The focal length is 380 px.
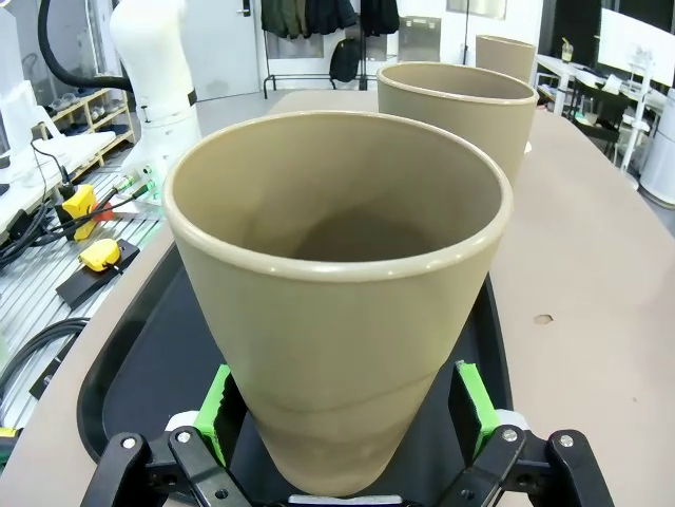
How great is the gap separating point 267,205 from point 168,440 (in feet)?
0.254

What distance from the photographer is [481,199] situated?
0.302ft

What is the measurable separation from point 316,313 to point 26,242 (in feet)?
2.429

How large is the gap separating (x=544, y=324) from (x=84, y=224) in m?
0.704

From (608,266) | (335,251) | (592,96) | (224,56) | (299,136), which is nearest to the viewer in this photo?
(299,136)

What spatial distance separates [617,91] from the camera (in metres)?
1.919

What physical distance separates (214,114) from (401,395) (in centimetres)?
381.8

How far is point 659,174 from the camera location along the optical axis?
6.685 feet

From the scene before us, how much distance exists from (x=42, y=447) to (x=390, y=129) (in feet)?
0.902

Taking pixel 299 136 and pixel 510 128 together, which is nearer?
pixel 299 136

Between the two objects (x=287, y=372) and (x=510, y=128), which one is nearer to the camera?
(x=287, y=372)

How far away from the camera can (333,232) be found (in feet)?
0.436

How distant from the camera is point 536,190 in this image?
1.346 ft

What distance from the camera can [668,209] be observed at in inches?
81.65

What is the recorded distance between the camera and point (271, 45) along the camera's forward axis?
3.557m

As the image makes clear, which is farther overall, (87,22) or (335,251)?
(87,22)

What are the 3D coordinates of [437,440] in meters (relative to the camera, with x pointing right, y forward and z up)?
(0.054, 0.193, -0.096)

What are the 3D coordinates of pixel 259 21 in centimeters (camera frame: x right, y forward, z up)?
(-81.0, 329.9, 250.7)

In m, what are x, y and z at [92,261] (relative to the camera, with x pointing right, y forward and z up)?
(-0.378, 0.503, 0.009)

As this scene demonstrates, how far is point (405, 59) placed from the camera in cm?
349.1

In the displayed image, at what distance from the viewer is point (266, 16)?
10.319ft

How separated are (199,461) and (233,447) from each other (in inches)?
1.30

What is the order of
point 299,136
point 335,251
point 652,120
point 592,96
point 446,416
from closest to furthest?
point 299,136, point 335,251, point 446,416, point 592,96, point 652,120
